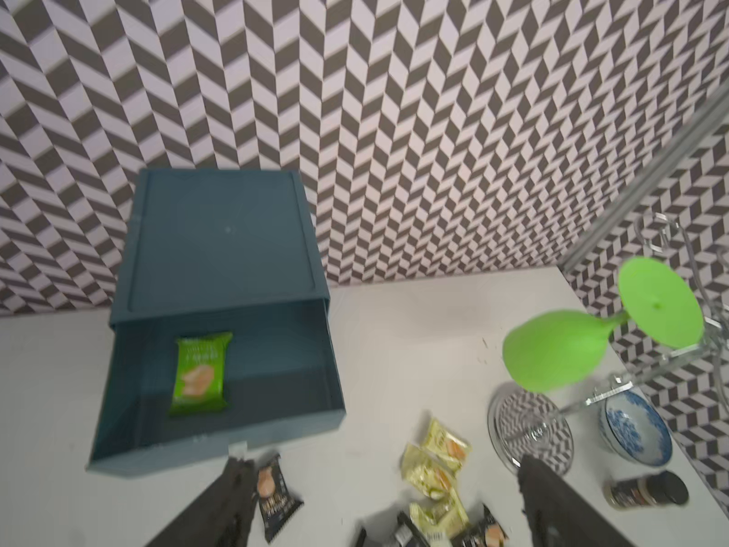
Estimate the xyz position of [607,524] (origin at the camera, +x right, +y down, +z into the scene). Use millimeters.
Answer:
(52, 50, 63)

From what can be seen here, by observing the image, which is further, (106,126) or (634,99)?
(634,99)

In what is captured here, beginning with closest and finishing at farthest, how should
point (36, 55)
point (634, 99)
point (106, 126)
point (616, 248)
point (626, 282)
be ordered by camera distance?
point (626, 282) < point (36, 55) < point (106, 126) < point (634, 99) < point (616, 248)

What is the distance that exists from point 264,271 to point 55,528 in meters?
0.373

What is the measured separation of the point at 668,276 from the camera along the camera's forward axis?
0.250 m

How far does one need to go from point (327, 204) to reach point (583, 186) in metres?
0.517

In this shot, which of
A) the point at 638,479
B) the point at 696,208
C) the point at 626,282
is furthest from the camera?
the point at 696,208

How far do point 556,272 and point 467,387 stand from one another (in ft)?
1.482

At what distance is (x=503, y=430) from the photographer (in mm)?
497

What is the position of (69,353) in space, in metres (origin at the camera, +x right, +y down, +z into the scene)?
(-0.437, 0.112, 0.446)

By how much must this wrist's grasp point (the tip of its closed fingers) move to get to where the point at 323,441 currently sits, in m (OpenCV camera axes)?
(-0.062, 0.184, 0.359)

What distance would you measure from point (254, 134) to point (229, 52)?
0.084 metres

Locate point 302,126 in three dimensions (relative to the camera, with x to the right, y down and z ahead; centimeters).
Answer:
(-7.9, -17.6, 40.1)

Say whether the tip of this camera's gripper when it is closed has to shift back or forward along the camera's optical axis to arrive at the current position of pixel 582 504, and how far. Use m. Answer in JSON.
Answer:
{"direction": "back", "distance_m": 0.024}

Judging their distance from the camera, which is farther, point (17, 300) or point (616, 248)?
point (616, 248)

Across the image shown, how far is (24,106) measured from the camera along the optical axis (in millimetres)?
313

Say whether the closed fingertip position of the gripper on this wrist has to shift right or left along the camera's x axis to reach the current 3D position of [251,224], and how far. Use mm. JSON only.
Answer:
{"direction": "left", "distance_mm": 129}

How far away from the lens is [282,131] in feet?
1.303

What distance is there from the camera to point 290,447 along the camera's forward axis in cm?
43.6

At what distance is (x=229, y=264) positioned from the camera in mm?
311

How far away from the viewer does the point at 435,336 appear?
1.983 feet

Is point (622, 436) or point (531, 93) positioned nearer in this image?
point (531, 93)

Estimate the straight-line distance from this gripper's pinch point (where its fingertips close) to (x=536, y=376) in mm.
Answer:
324

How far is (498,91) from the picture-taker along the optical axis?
430 mm

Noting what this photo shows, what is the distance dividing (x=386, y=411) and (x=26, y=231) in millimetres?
558

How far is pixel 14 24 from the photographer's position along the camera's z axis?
0.271 metres

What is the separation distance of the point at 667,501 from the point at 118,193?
828 millimetres
